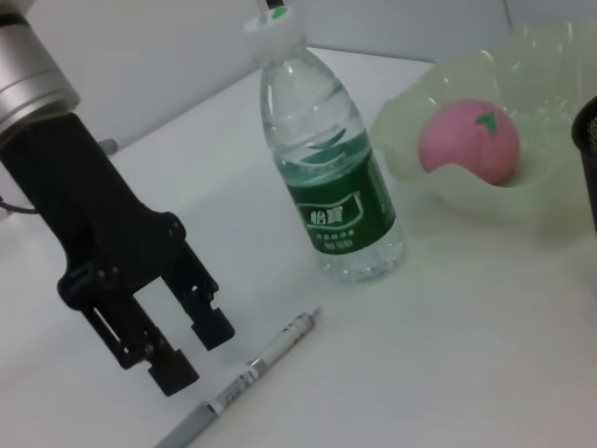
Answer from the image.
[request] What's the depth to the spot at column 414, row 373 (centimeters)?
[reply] Roughly 38.9 centimeters from the viewpoint.
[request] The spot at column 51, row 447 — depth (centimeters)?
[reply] The depth is 45.6 centimeters.
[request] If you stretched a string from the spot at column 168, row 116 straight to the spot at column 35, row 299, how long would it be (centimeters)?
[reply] It comes to 36.4 centimeters.
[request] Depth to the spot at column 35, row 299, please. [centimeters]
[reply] Looks like 63.9 centimeters.
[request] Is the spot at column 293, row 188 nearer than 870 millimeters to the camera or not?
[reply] Yes
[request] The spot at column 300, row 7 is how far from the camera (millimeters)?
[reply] 920 millimeters.
